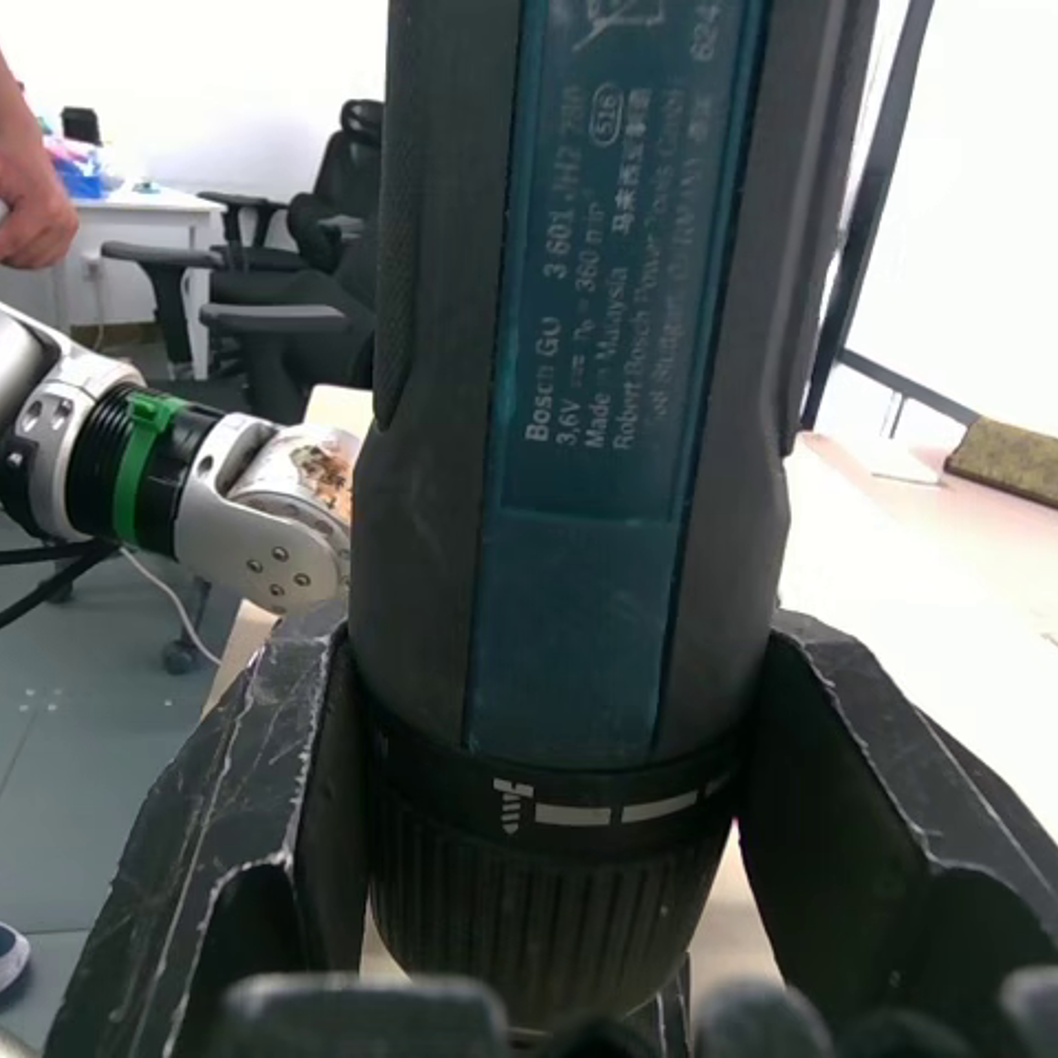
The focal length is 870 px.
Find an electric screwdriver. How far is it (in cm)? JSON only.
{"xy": [618, 170], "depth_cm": 5.8}
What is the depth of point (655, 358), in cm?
6.1
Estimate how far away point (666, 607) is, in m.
0.066
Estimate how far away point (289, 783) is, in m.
0.060
